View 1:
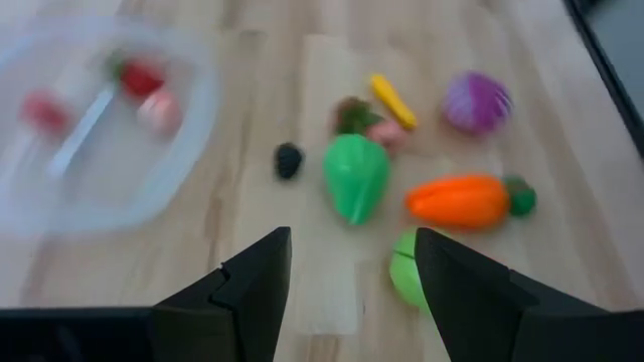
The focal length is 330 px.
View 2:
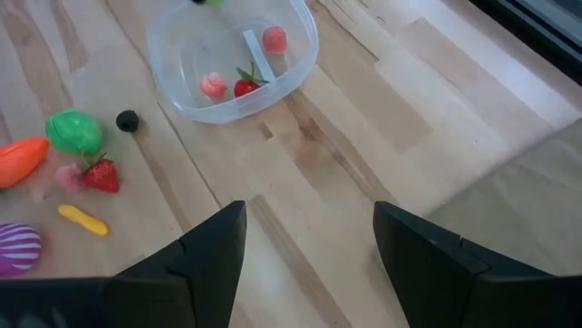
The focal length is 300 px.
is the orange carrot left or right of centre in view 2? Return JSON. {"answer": "left"}
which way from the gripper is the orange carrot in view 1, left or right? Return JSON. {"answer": "right"}
